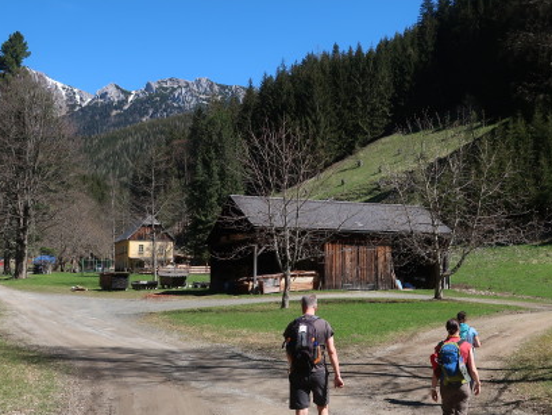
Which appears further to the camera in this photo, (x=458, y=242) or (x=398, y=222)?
(x=398, y=222)

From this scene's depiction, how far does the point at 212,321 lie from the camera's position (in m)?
21.9

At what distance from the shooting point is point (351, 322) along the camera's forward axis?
1995cm

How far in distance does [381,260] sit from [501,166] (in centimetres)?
2363

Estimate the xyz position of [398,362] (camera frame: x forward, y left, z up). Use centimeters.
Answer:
(1341, -294, -372)

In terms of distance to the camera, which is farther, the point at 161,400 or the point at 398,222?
the point at 398,222

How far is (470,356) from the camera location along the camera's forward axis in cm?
689

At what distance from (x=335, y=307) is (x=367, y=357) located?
11.3 metres

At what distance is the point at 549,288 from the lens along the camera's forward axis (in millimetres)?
34329

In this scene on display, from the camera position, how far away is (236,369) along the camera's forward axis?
1299 centimetres

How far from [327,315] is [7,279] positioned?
3825 cm

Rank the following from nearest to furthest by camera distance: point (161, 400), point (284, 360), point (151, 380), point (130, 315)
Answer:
point (161, 400) → point (151, 380) → point (284, 360) → point (130, 315)

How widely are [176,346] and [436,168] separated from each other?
18594 mm

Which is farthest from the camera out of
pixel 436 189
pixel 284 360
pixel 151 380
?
pixel 436 189

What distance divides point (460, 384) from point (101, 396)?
6.43 metres

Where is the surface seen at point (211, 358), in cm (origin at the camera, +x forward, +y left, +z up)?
(1450, 161, -381)

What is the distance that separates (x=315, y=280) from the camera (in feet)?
120

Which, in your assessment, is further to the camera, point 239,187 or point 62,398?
point 239,187

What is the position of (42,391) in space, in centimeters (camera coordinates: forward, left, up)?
(1038, 408, -324)

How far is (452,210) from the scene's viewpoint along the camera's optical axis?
3166 centimetres

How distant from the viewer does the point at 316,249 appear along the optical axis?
33025 mm

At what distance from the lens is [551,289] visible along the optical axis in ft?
110

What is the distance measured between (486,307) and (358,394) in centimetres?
1646
